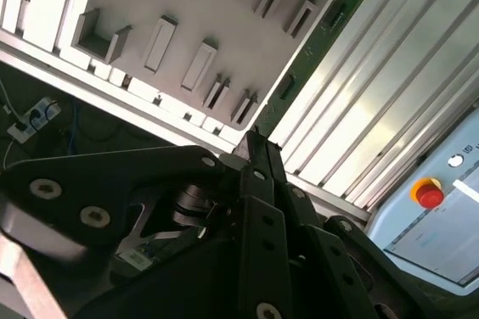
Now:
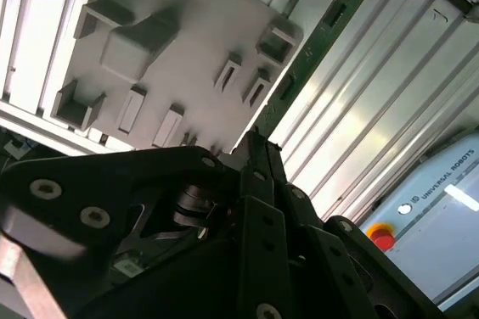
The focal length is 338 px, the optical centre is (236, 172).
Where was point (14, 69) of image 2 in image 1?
[28, 0]
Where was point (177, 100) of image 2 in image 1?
[211, 34]
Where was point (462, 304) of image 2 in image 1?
[474, 295]
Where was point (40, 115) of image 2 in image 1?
[57, 54]
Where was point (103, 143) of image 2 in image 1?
[125, 87]
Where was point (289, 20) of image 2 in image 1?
out of view
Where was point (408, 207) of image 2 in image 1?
[459, 158]
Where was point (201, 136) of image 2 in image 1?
[235, 78]
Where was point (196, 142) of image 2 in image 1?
[228, 85]
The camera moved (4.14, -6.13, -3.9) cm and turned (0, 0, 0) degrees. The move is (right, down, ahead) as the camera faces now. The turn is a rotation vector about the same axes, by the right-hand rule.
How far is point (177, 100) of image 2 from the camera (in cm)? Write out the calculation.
In image 1: (211, 34)
Lens distortion: small
With the camera's turn undone = (211, 34) rotated by (0, 0, 0) degrees = (211, 34)
Parallax in y = 34 - 100 = -66 px
Pixels from centre = 34 - 172 = -138 px
Depth = (focal length * move down - pixels from centre * move ahead) / parallax = (338 * (-6.13) - (-138) * (-3.9)) / (-66) = (-2071.94 - 538.2) / (-66) = -2610.14 / (-66) = 39.5 cm
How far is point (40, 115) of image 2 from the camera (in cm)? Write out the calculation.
In image 1: (57, 54)
Lens distortion: small
With the camera's turn undone = (57, 54) rotated by (0, 0, 0) degrees = (57, 54)
Parallax in y = 54 - 115 = -61 px
Pixels from centre = 54 - 172 = -118 px
Depth = (focal length * move down - pixels from centre * move ahead) / parallax = (338 * (-6.13) - (-118) * (-3.9)) / (-61) = (-2071.94 - 460.2) / (-61) = -2532.14 / (-61) = 41.5 cm
